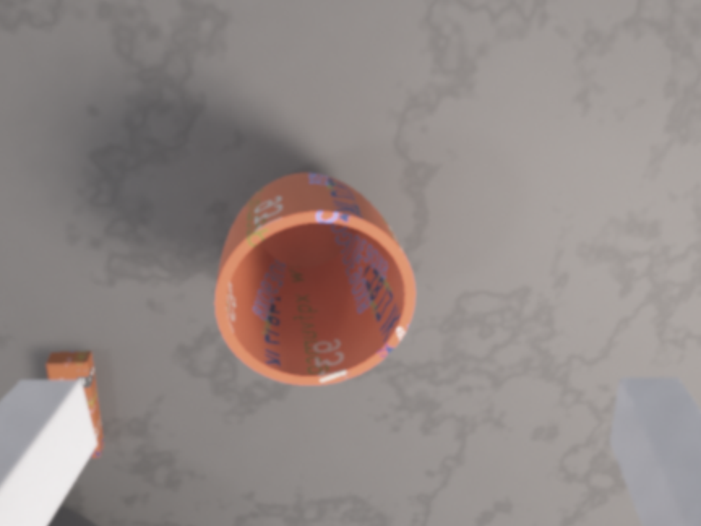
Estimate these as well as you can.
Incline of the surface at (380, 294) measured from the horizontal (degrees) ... 85
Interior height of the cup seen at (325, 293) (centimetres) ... 6.5
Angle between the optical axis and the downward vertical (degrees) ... 27
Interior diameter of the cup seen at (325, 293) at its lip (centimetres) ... 5.8
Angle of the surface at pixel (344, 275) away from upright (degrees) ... 17
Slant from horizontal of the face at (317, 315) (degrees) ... 81
